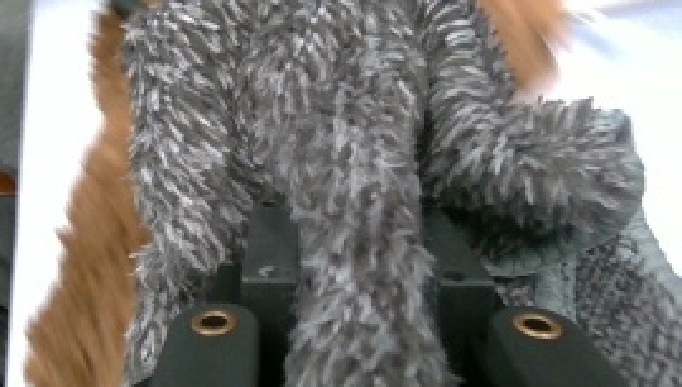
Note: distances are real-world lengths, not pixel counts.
The spot at [491, 84] to the spot at [218, 347], how far?
Answer: Looks like 2.8 inches.
Give me the range from the camera to the spot at [54, 59].
Answer: 11.9 inches.
I'd like the distance from the camera to the spot at [491, 84].
Answer: Around 4.2 inches.
what depth is the spot at [382, 69] at
Answer: It's about 3.9 inches away.
Is the camera more than 2 inches away from the spot at [670, 312]? Reply YES or NO.
Answer: YES
how far away is the spot at [218, 347] from the camera in this shot
Answer: It's about 2.6 inches away.
